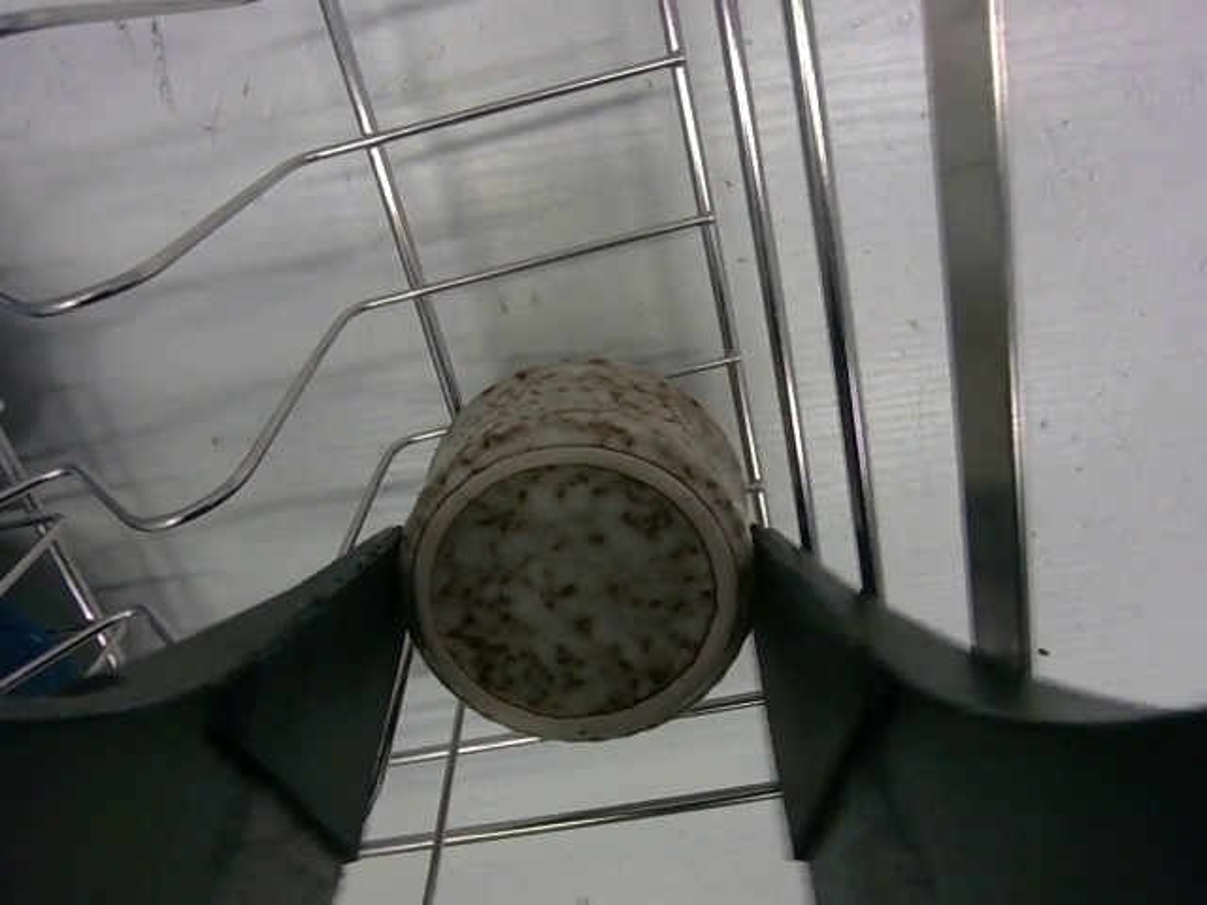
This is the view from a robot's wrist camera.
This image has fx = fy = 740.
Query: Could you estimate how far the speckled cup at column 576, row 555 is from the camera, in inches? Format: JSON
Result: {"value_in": 5.0}
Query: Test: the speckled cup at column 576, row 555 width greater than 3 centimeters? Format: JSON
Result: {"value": true}
